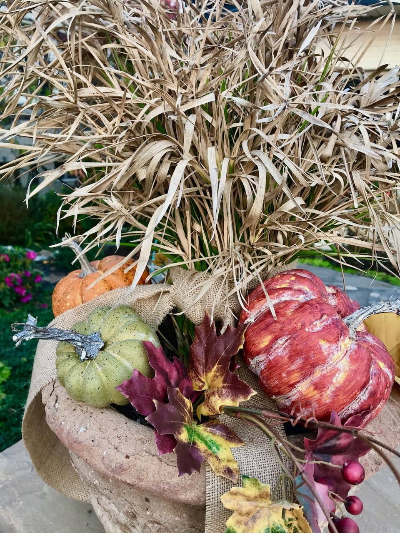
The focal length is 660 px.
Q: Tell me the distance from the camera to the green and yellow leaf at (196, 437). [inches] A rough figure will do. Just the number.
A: 27
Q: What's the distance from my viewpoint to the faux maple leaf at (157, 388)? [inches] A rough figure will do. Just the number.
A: 28
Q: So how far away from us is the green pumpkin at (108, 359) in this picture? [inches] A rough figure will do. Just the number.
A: 30
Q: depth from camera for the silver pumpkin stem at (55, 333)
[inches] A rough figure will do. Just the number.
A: 29
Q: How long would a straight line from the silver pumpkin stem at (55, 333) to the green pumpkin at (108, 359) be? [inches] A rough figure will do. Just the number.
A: 3
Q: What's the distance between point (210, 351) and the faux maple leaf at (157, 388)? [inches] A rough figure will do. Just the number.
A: 3
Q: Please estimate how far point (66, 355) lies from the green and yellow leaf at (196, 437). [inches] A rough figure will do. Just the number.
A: 8
